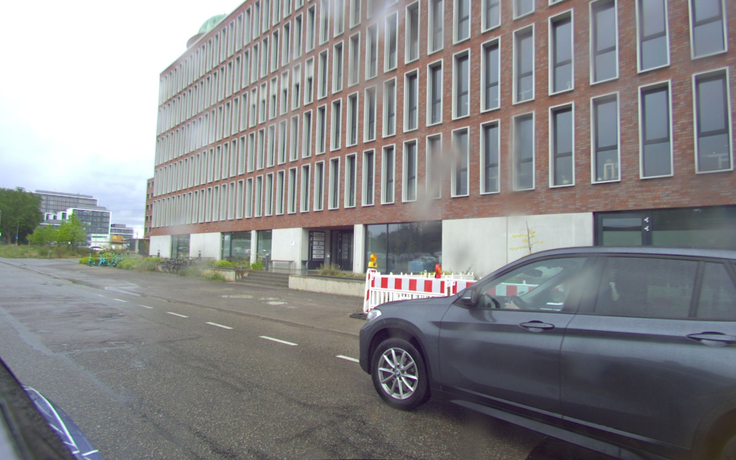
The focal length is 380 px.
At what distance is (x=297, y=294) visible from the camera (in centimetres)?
1456

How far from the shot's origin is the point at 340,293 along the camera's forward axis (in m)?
14.8

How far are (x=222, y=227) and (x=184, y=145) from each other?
1199cm

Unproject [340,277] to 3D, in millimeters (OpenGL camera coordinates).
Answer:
(-902, -1958, -15882)

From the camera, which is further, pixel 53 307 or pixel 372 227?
pixel 372 227

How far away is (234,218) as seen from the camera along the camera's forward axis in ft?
98.5

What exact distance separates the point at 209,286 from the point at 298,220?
8239 mm

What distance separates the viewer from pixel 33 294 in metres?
11.6

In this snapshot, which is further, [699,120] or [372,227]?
[372,227]

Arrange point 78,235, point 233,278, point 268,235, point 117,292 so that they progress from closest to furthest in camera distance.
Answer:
point 117,292 < point 233,278 < point 268,235 < point 78,235

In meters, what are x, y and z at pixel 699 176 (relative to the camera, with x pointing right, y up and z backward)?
(9.81, 1.46, -11.15)

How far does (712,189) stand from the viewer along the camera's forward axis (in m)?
11.0

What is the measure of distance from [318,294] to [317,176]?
10311mm

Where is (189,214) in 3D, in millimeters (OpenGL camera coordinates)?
(-16442, 1350, -36322)

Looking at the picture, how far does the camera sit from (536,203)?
14.3 metres

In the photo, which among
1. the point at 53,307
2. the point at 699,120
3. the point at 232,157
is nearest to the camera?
the point at 53,307

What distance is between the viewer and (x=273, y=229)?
26112 mm

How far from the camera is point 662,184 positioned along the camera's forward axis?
38.5 ft

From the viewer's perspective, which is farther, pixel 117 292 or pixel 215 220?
pixel 215 220

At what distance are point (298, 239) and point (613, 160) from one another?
17.1 meters

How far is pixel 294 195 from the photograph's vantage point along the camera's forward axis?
25305mm

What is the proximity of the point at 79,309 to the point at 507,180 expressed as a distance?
14187mm

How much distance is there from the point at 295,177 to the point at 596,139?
1679cm
